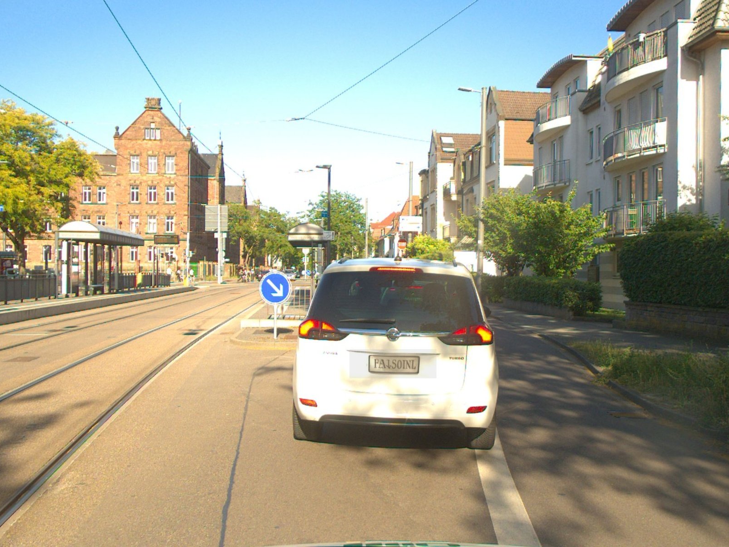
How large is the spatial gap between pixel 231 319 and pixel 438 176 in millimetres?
46711

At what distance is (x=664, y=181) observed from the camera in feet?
84.9

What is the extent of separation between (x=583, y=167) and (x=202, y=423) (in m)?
30.3

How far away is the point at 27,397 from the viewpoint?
8.85 meters

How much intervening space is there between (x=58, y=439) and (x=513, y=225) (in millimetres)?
25421

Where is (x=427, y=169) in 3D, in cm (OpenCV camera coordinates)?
(640, -1009, 7521)

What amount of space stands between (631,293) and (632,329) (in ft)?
3.67

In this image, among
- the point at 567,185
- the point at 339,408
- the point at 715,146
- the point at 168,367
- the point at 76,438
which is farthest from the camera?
the point at 567,185

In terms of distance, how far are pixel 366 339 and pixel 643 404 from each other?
4.88 metres

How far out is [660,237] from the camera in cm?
1747

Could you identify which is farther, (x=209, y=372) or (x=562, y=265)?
(x=562, y=265)

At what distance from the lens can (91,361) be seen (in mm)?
12381

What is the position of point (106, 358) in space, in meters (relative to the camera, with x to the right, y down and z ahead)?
(-4.42, 1.40, 12.61)

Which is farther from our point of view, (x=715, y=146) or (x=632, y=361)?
(x=715, y=146)

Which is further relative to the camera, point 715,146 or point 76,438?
point 715,146

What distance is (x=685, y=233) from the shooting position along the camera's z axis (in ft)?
53.7

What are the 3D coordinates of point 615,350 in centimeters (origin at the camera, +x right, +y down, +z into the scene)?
(453, 132, 1329)

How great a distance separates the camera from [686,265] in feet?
52.7

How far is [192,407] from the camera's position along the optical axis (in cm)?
819

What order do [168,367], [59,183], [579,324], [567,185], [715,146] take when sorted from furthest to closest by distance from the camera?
[59,183] → [567,185] → [715,146] → [579,324] → [168,367]

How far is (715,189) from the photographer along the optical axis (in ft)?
78.5

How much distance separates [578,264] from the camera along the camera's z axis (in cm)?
2872

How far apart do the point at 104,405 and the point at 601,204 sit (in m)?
27.0
